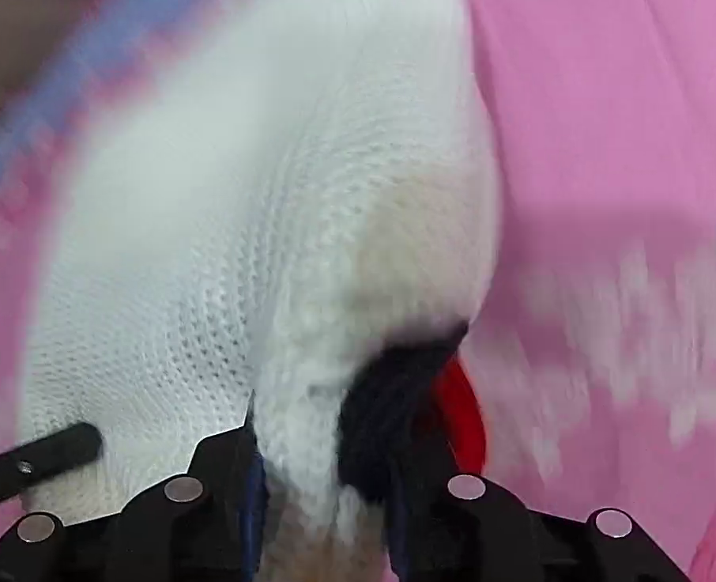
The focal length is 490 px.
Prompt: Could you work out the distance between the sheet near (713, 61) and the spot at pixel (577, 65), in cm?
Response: 5.7 centimetres

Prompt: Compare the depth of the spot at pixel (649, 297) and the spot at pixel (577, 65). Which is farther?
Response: the spot at pixel (577, 65)

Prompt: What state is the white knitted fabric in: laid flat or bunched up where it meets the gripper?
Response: bunched up

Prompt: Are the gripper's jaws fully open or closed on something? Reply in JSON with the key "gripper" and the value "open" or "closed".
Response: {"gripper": "closed"}

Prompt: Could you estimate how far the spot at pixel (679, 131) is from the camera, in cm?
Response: 14.0 centimetres

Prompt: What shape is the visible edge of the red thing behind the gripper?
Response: Its visible edge is curved, like part of a circle.

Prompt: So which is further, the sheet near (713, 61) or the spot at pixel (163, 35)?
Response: the spot at pixel (163, 35)

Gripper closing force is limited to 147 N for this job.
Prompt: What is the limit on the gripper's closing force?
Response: The gripper's closing force is limited to 147 N.

